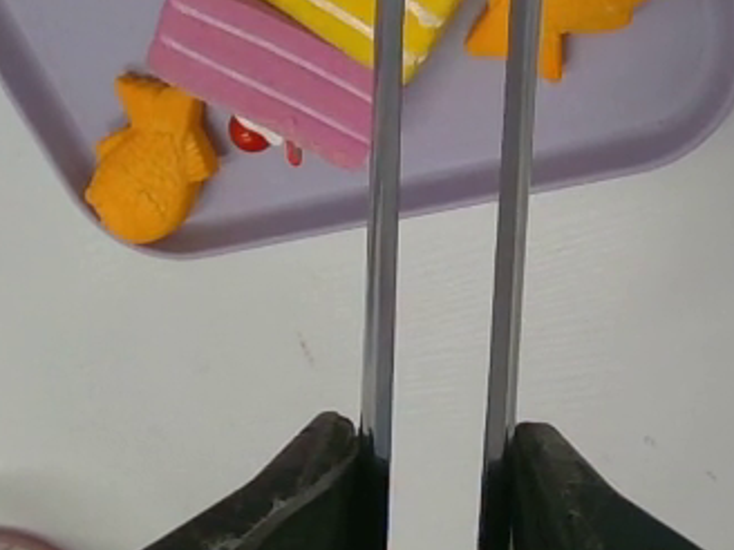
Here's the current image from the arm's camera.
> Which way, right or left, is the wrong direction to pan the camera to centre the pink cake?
right
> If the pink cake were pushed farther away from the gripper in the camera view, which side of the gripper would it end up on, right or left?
left
